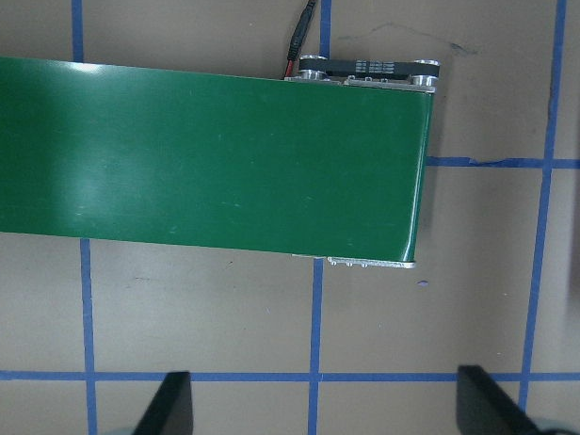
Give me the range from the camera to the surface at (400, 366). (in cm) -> 48.5 centimeters.
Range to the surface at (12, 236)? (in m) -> 0.450 meters.
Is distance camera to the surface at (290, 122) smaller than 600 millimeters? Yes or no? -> Yes.
